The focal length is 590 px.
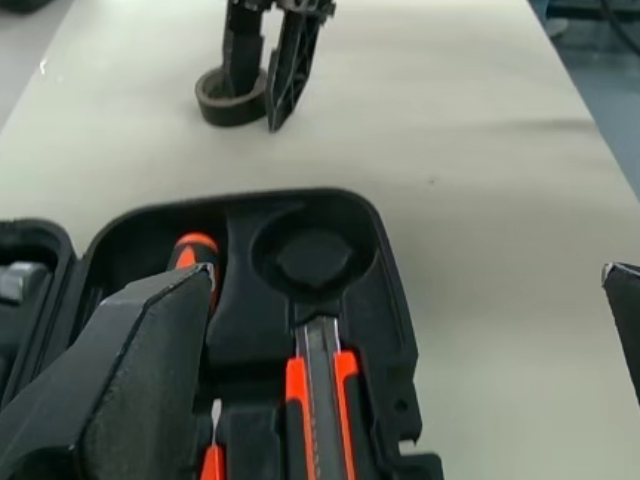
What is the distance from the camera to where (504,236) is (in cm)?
29.5

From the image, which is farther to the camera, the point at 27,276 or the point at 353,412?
the point at 27,276

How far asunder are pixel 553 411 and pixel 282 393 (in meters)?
0.109

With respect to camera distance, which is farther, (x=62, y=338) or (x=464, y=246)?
(x=464, y=246)

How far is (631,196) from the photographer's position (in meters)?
0.302

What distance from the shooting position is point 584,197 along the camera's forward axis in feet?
1.004

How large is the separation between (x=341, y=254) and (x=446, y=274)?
0.173ft

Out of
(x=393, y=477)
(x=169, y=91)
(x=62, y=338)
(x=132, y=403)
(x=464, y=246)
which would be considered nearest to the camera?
(x=132, y=403)

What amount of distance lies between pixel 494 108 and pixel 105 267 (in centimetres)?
24.9

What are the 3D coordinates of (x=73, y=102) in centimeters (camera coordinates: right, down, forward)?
(-17.7, -9.9, 43.7)

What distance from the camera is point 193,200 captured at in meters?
0.298

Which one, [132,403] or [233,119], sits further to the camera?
[233,119]

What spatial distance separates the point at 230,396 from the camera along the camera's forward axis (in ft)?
0.776

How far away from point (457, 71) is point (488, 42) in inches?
1.83

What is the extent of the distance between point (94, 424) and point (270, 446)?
15.8 centimetres

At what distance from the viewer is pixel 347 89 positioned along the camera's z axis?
404 mm

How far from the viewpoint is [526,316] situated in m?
0.260

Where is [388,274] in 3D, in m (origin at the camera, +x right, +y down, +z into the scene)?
(0.030, 0.015, 0.251)

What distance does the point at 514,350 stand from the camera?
249 mm

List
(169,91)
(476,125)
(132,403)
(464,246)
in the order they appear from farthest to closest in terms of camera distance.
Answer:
(169,91) > (476,125) > (464,246) > (132,403)

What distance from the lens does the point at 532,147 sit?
0.340 m

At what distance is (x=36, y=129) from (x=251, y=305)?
25.7 cm

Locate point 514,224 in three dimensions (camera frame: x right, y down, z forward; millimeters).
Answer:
(102, -8, 299)
